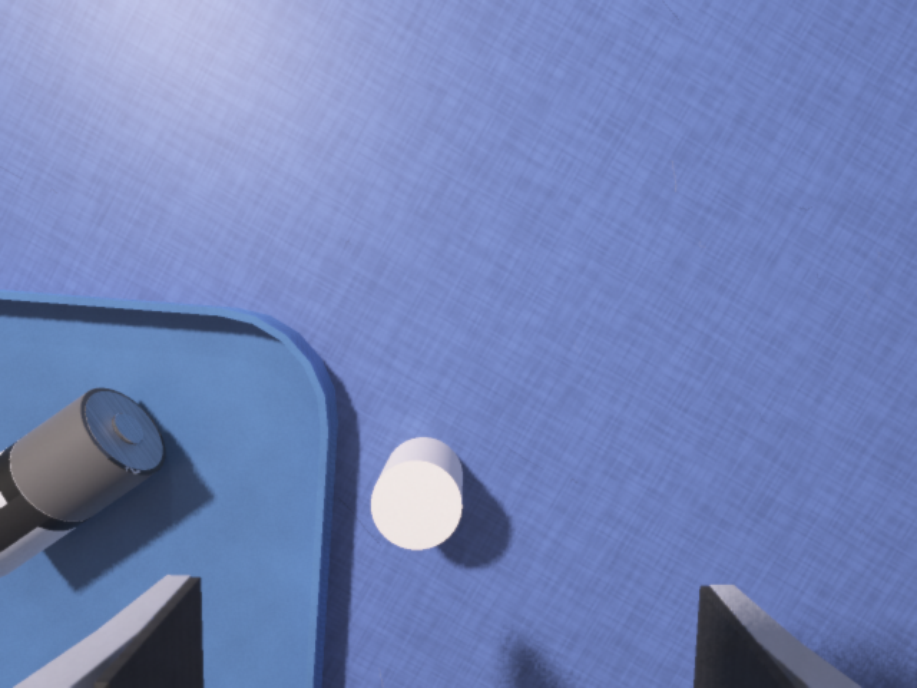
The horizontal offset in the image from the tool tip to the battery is 112mm to the left.
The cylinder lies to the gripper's left.
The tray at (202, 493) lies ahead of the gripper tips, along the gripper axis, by 108mm.
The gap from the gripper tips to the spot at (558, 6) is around 192mm.
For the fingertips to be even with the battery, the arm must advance 77mm.
